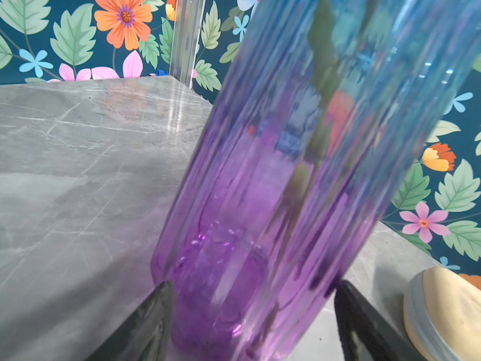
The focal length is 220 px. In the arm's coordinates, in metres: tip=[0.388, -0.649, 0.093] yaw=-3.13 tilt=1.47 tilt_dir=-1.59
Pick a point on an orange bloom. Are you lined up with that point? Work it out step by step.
Orange bloom: pixel (123, 18)
Spot straight below the gripper: (217, 358)
Error right in the image ≈ -0.216 m
Error up in the image ≈ 0.340 m
Image right, in the arm's axes = (cos(yaw), sin(yaw)) = (cos(-3.13), sin(-3.13)) = (-1.000, -0.012)
Image up, in the arm's axes = (-sin(yaw), cos(yaw)) = (0.012, -1.000)
Move = error right * image right + error up * image up = -0.216 * (-1.000, -0.012) + 0.340 * (0.012, -1.000) = (0.220, -0.337) m
Target = tip + move = (0.388, -0.649) + (0.220, -0.337) = (0.608, -0.986) m
Distance to move = sqrt(0.220^2 + (-0.337)^2) = 0.402 m
Lined up (within 0.02 m)? 0.402 >= 0.02, so no
